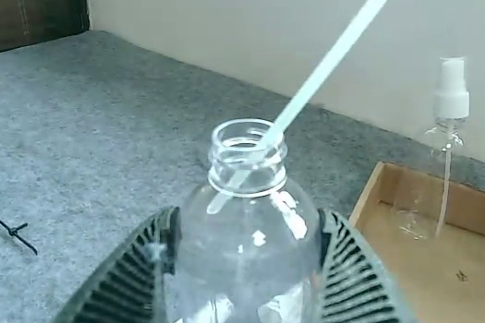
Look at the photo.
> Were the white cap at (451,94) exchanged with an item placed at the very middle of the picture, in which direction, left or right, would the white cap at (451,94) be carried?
left
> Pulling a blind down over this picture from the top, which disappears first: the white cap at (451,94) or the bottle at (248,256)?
the white cap
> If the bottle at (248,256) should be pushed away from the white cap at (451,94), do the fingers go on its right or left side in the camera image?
right
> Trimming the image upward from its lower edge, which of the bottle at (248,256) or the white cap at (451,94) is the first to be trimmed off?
the bottle
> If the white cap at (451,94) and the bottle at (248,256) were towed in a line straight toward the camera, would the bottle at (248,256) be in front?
yes
